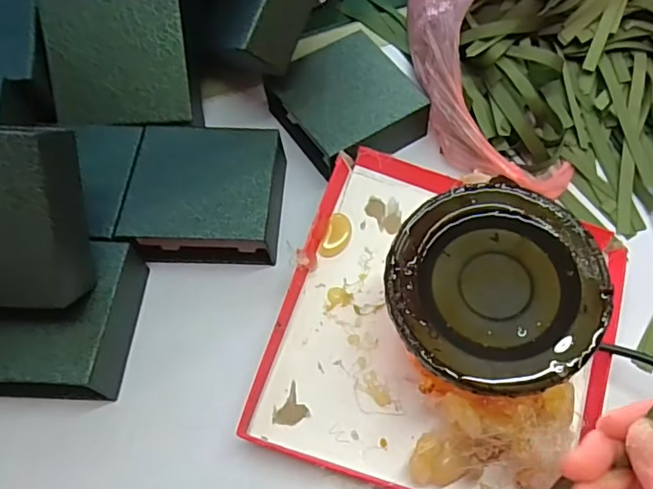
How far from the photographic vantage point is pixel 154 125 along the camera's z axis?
1.324ft

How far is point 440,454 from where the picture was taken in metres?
0.285

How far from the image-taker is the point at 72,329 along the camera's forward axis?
1.074 feet

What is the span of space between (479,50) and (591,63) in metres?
0.098

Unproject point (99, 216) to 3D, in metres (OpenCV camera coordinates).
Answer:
(-0.137, -0.016, 0.363)

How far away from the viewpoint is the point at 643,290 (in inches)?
13.57

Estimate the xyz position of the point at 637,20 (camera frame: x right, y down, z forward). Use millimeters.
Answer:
(248, -178, 410)

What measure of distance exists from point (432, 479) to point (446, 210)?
0.147 metres

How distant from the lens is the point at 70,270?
31.5 centimetres

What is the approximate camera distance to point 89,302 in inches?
13.09

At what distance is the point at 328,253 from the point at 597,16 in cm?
28.6

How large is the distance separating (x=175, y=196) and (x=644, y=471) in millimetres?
310

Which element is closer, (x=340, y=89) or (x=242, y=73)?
(x=340, y=89)

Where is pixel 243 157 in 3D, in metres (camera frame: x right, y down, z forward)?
(-0.053, -0.057, 0.380)

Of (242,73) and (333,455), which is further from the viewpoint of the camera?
(242,73)

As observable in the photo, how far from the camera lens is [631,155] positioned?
15.18 inches

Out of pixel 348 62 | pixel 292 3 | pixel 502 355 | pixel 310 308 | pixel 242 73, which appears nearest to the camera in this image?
pixel 502 355

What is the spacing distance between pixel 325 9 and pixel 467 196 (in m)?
0.294

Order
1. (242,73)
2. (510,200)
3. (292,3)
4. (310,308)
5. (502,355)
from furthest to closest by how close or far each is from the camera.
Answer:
(242,73) → (292,3) → (310,308) → (510,200) → (502,355)

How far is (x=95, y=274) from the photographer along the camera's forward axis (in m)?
0.342

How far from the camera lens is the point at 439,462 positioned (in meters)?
0.283

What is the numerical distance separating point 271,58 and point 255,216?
0.360 feet
